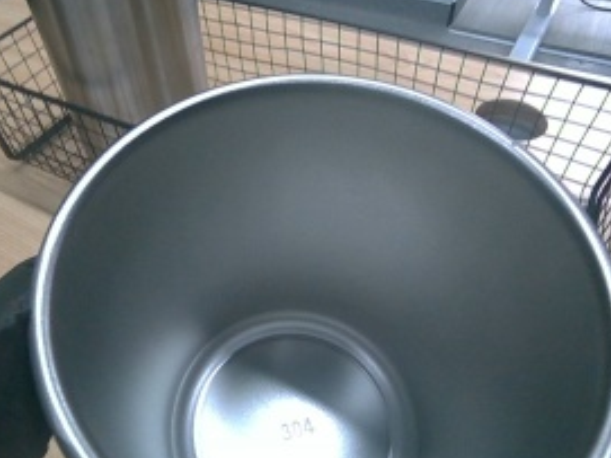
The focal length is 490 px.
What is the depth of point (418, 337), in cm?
10.0
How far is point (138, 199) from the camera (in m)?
0.083
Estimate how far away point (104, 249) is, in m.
0.080
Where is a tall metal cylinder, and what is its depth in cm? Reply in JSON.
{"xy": [113, 14], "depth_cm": 23.5}
